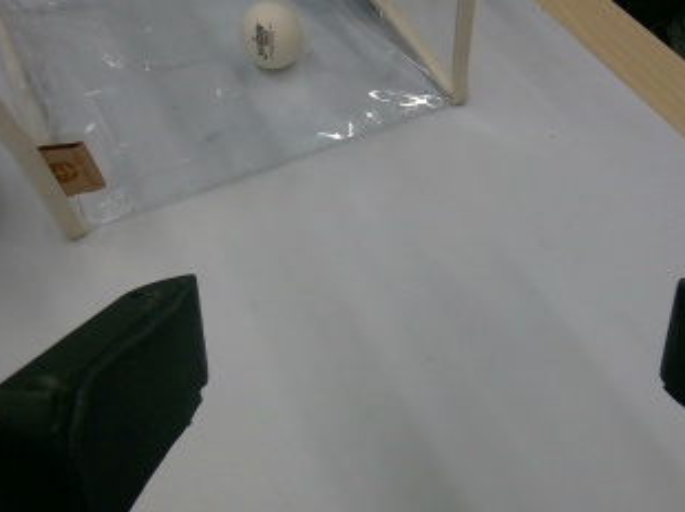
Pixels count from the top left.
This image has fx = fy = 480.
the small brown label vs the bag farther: The bag
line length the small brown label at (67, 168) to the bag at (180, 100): 0.106 m
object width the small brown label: 0.018 m
